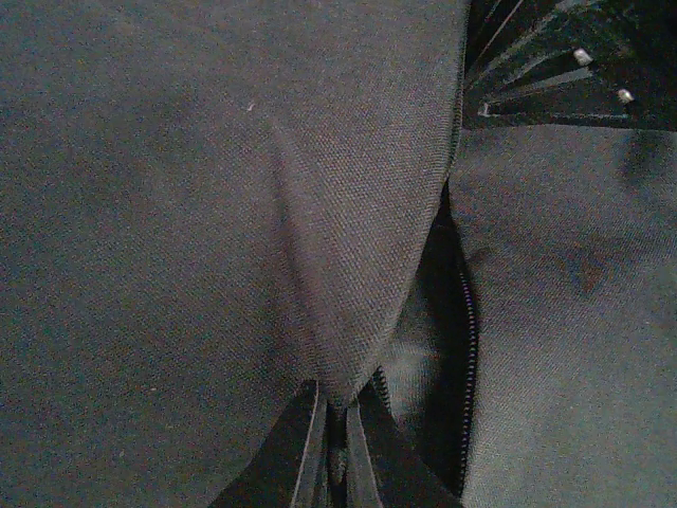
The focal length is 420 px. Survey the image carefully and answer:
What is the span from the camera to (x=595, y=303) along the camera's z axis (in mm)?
150

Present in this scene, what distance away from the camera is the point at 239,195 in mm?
144

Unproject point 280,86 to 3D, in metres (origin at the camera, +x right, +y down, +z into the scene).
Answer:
(-0.020, -0.064, 0.155)

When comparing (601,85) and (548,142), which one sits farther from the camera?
(548,142)

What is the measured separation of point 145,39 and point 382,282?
151 mm

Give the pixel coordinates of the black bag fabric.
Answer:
(264, 212)

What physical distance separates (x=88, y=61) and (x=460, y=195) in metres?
0.169

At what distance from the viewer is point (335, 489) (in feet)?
0.278

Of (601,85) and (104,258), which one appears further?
(104,258)

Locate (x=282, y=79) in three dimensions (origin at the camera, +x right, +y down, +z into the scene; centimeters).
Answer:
(-2.0, -6.7, 15.7)

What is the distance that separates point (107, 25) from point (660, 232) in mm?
249

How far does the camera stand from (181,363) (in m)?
0.133

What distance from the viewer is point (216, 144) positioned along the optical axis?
0.153m

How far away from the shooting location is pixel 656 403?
0.475ft

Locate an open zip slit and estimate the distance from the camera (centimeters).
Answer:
(467, 349), 14.0 centimeters

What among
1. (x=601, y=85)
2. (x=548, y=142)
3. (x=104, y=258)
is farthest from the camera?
(x=548, y=142)

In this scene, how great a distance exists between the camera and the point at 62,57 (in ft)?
0.579

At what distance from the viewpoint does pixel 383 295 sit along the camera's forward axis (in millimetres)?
120

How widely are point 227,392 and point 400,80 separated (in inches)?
4.87
